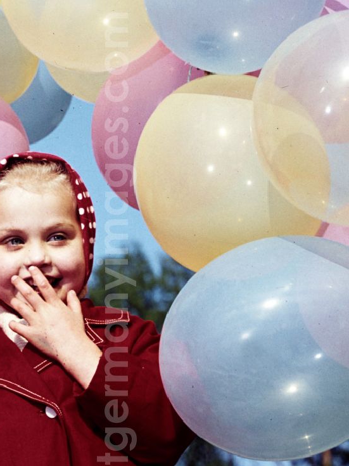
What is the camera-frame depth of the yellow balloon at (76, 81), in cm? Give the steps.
Edges: (45, 65), (108, 74)
Real size across the view ≈ 17.6 cm
Apparent size = √((108 − 45)² + (74 − 65)²) = 64 px
Focal length ≈ 950 px
Depth = focal length × real size ÷ apparent size = 950 × 17.6 ÷ 64 = 261.2 cm
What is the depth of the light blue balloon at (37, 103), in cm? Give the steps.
Edges: (65, 91), (29, 143)
Real size across the view ≈ 20.0 cm
Apparent size = √((65 − 29)² + (143 − 91)²) = 63 px
Depth = focal length × real size ÷ apparent size = 950 × 20.0 ÷ 63 = 301.6 cm
